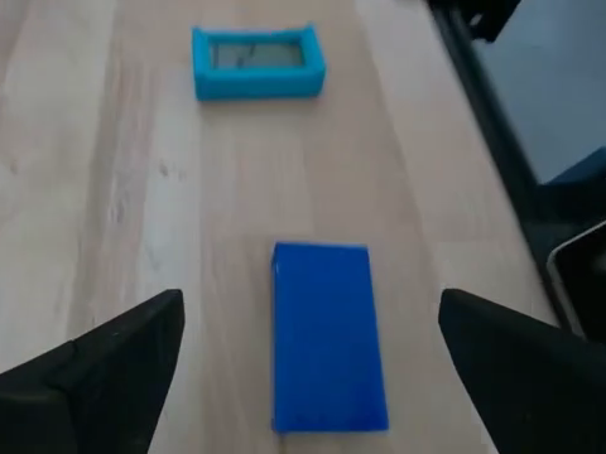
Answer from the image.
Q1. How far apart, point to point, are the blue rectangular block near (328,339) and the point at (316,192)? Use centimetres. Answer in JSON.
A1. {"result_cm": 6.8}

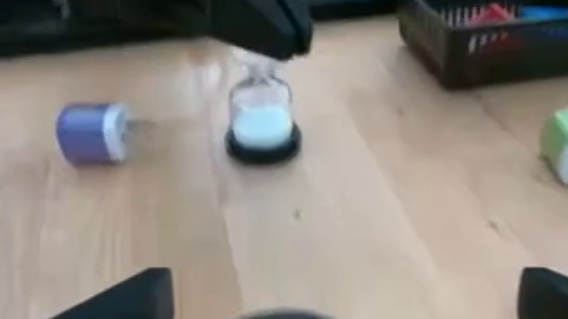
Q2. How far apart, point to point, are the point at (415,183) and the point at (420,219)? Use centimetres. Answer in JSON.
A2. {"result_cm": 3.0}

